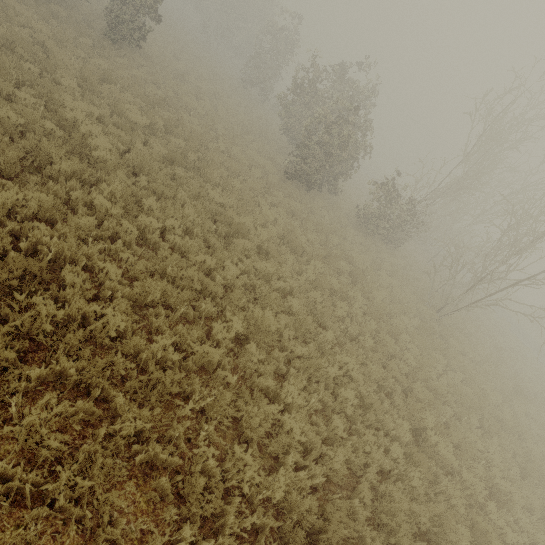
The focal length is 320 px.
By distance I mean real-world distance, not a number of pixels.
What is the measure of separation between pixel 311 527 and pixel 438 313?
42.9ft

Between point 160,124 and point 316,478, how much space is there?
40.4 feet

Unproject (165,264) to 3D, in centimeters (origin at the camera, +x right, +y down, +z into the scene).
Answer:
(-226, -16, 680)

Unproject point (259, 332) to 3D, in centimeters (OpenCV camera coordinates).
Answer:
(-28, 133, 702)

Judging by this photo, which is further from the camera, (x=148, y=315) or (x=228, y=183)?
(x=228, y=183)

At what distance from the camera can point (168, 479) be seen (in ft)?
13.9

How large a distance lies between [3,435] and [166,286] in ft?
9.87

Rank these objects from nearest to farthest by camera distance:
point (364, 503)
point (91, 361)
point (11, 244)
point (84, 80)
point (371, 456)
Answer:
point (91, 361)
point (11, 244)
point (364, 503)
point (371, 456)
point (84, 80)

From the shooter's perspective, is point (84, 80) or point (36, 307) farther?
point (84, 80)

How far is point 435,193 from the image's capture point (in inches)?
826

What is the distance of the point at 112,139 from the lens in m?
9.29

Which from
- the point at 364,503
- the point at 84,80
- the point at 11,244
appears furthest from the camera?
the point at 84,80

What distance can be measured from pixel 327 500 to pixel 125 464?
3639 millimetres

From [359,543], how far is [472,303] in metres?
12.8

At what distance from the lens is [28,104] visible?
818 centimetres

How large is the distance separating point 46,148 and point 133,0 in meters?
14.0

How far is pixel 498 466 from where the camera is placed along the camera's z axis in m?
8.96

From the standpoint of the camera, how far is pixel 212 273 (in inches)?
307

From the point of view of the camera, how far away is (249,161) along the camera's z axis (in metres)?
15.9

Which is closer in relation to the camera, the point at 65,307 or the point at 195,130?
the point at 65,307

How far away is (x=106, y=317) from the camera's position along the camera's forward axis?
4.96 meters

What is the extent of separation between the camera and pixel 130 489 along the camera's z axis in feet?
12.5

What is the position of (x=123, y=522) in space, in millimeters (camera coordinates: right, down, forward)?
(-1657, 2786, 3453)
